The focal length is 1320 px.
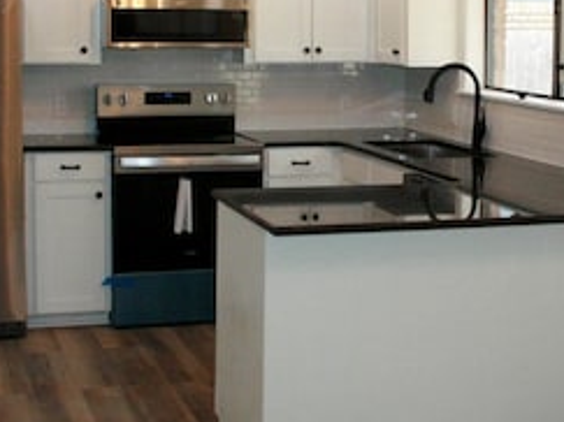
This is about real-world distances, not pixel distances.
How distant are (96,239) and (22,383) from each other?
1.11 meters

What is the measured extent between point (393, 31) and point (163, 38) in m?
1.18

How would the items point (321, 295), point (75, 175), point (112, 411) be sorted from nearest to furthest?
point (321, 295)
point (112, 411)
point (75, 175)

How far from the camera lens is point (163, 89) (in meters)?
6.87

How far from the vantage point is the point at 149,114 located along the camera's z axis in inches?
270

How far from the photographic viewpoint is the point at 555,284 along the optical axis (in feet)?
15.0

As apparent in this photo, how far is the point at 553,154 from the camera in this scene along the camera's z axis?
5.71 metres

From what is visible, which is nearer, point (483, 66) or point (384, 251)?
point (384, 251)

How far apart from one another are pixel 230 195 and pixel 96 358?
1627 millimetres

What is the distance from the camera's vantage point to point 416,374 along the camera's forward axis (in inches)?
176

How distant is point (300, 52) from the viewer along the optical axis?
22.8 ft

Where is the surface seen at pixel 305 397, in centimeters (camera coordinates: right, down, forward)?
(8, 61, 434)

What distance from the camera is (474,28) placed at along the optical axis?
260 inches

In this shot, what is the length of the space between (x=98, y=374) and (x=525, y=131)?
220cm

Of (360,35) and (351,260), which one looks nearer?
(351,260)

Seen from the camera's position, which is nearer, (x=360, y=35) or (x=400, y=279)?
(x=400, y=279)

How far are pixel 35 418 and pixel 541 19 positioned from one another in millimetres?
2894

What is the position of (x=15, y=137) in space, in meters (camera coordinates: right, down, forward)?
(-1.25, -0.35, 6.22)

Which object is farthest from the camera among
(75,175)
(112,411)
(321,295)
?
(75,175)

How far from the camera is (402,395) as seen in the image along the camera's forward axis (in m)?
4.46

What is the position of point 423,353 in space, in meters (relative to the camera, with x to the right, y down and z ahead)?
(0.48, 0.48, 4.45)

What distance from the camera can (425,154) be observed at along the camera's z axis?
252 inches

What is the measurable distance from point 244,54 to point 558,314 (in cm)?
292
